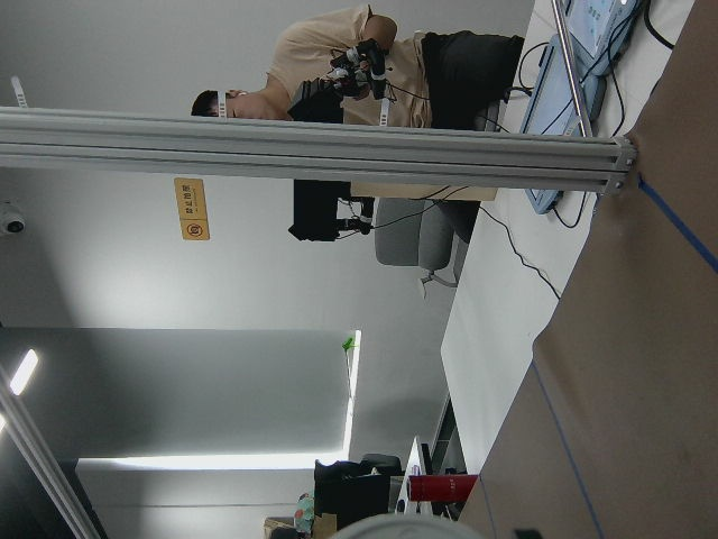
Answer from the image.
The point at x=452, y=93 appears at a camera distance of 61.3 inches.
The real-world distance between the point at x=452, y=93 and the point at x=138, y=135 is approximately 46.3 inches.
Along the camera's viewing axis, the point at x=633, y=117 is 31.9 inches out.
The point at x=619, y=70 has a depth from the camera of 33.2 inches.
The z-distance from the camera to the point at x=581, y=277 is 29.8 inches.
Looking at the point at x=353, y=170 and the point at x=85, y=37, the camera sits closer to the point at x=353, y=170.
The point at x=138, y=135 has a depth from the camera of 22.6 inches.
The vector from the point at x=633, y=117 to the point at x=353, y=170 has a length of 19.3 inches.
